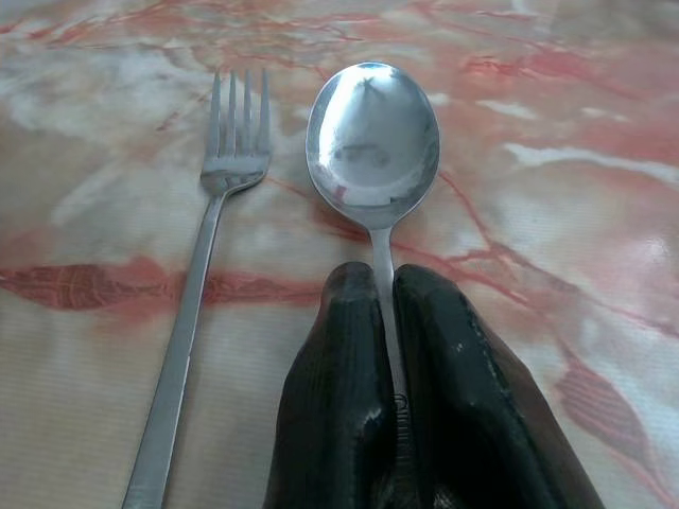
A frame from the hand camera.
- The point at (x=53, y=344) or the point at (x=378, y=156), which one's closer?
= point at (x=53, y=344)
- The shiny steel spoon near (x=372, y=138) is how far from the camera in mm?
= 133
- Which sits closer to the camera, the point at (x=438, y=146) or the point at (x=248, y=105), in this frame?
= point at (x=438, y=146)
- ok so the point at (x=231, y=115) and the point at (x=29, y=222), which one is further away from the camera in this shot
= point at (x=231, y=115)
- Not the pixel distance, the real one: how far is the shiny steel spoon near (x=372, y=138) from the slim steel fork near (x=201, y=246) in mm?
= 62
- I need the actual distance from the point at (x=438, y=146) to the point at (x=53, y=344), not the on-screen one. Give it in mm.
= 121
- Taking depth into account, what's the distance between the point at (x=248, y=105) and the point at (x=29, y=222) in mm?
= 88
